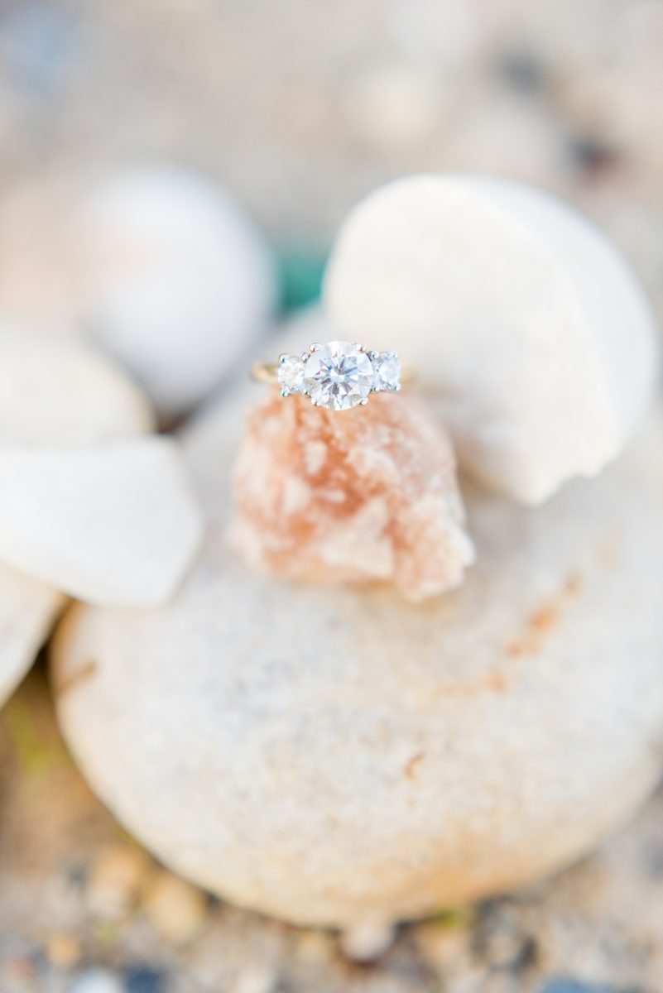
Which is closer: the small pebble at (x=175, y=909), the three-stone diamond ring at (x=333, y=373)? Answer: I'd say the three-stone diamond ring.
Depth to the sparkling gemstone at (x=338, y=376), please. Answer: 18.6 centimetres.
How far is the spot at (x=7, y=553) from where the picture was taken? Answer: The camera is 21.1 centimetres from the spot at (x=7, y=553).
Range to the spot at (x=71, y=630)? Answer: 23.1 centimetres or so.
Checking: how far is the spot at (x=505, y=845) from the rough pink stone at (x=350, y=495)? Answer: Around 5.4 centimetres.
